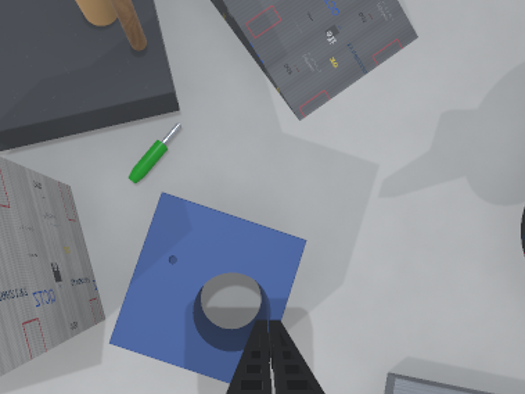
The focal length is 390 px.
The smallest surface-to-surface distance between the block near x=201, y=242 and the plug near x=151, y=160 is 2.8 cm.
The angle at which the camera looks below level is 80°.
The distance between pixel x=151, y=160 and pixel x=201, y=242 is 8.3 cm.
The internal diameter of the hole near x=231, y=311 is 4.0 cm.
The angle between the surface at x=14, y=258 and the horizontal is 90°.
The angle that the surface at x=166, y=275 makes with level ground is 0°.
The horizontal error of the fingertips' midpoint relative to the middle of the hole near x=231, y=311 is 1.6 cm.
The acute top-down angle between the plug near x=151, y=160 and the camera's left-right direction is 51°.
